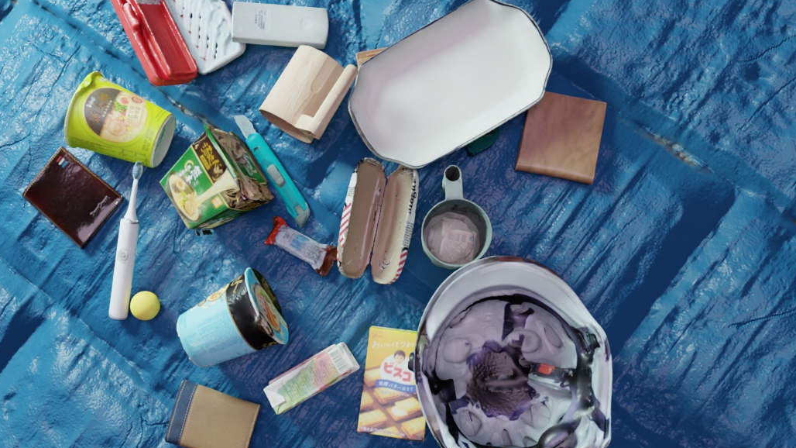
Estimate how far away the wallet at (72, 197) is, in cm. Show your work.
Edges: (42, 168), (105, 222)
Real span ~ 12.0 cm
Span in pixels = sqrt((105 - 42)**2 + (222 - 168)**2) = 83 px
Focal length ~ 710 px
Distance from the camera = focal length * real span / span in pixels = 710 * 12.0 / 83 = 102.7 cm
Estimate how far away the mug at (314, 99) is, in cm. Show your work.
Edges: (328, 55), (284, 131)
Real span ~ 11.7 cm
Span in pixels = sqrt((328 - 284)**2 + (131 - 55)**2) = 88 px
Distance from the camera = focal length * real span / span in pixels = 710 * 11.7 / 88 = 94.4 cm
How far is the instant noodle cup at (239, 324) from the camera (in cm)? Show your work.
Edges: (180, 342), (278, 302)
Real span ~ 13.9 cm
Span in pixels = sqrt((278 - 180)**2 + (342 - 302)**2) = 106 px
Distance from the camera = focal length * real span / span in pixels = 710 * 13.9 / 106 = 93.1 cm
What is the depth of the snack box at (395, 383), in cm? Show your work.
Edges: (402, 329), (390, 437)
Real span ~ 14.2 cm
Span in pixels = sqrt((402 - 390)**2 + (437 - 329)**2) = 109 px
Distance from the camera = focal length * real span / span in pixels = 710 * 14.2 / 109 = 92.5 cm
